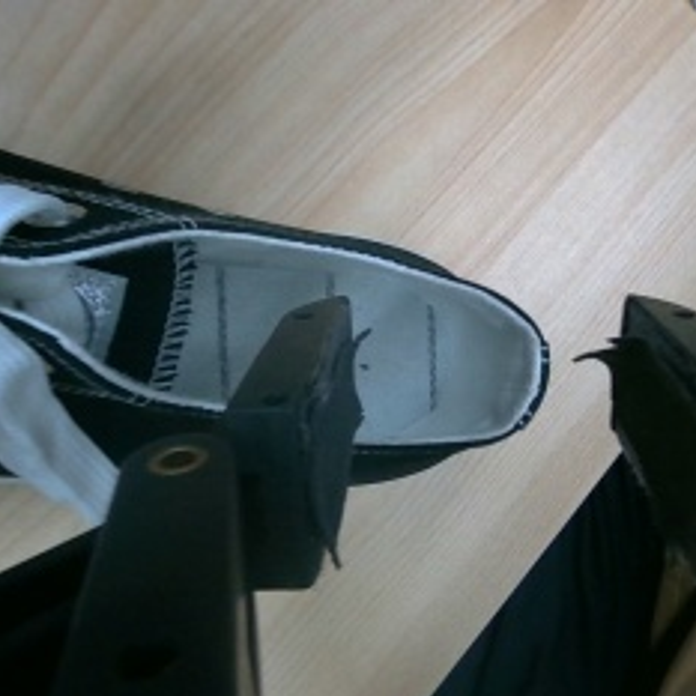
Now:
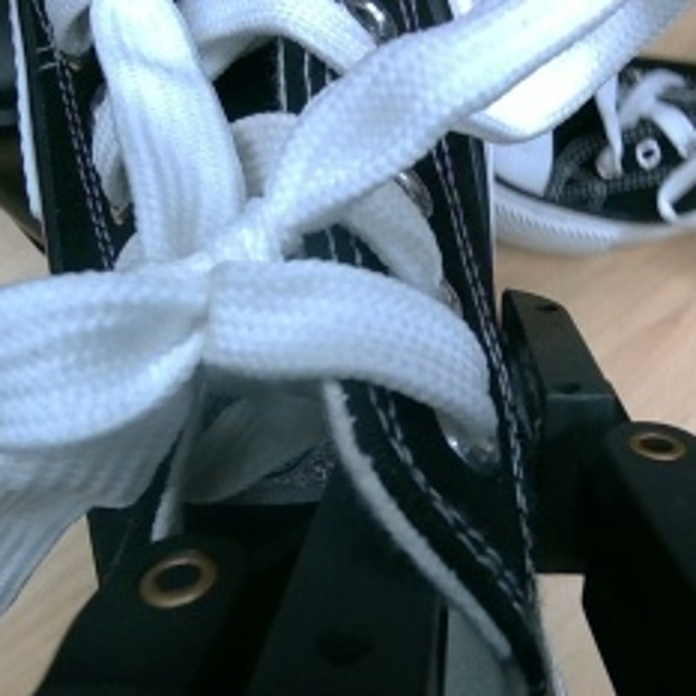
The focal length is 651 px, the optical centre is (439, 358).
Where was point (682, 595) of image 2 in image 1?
on the gripper
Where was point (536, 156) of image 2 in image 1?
out of view
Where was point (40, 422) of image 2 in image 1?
out of view
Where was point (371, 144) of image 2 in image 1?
out of view
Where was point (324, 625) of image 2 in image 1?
on the gripper
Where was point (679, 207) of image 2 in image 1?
out of view
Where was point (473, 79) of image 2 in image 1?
out of view
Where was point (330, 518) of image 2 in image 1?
on the gripper
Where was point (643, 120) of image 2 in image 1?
out of view
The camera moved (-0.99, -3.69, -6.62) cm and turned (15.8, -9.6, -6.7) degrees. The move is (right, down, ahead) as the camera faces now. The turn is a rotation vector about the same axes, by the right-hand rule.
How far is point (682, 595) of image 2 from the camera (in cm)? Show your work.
Match in image 1: it moves with the camera, so can't triangulate
Estimated depth ≈ 5.8 cm
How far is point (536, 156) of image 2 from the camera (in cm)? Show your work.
Match in image 1: out of view, so can't triangulate
Estimated depth ≈ 25.2 cm
